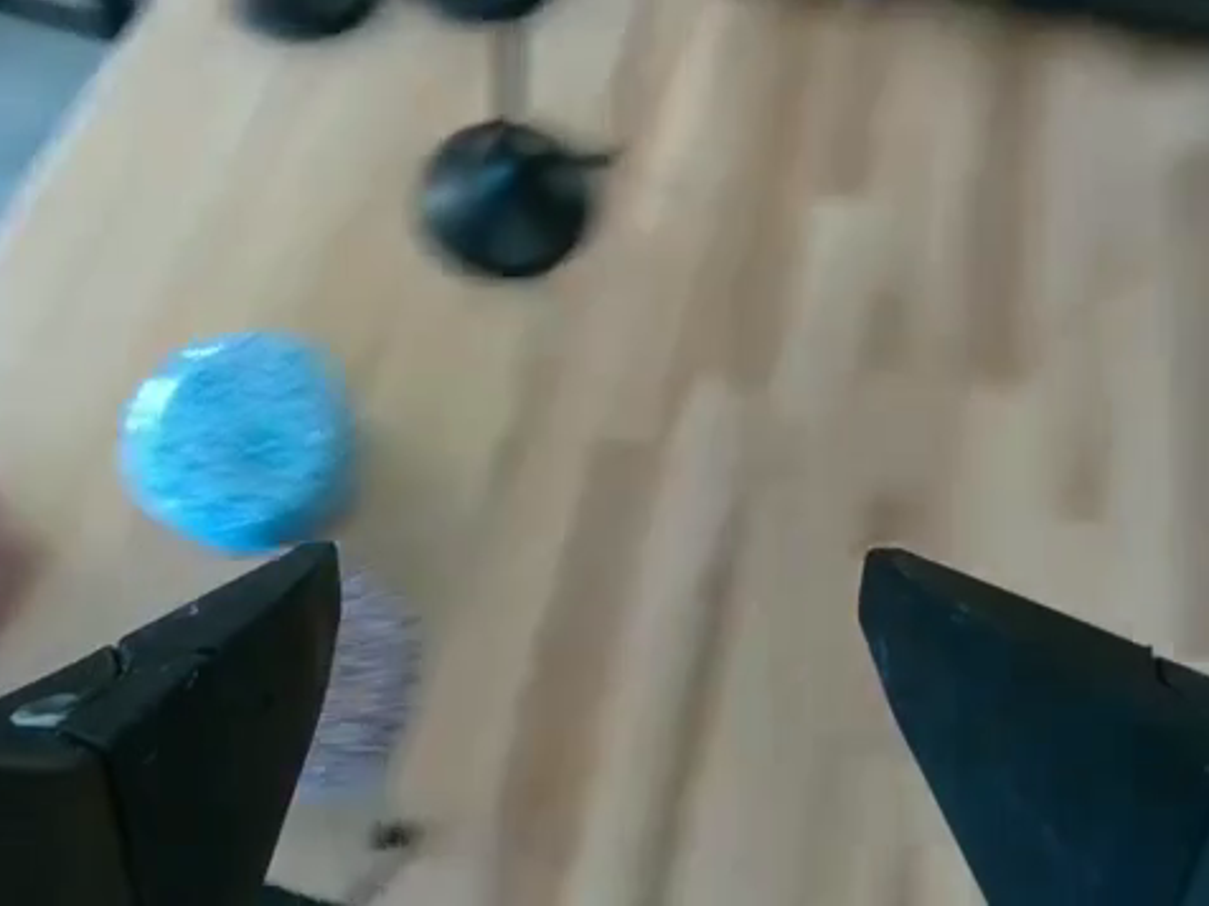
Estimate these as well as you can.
The small patterned ball at (237, 425) is roughly 0.064 meters across.
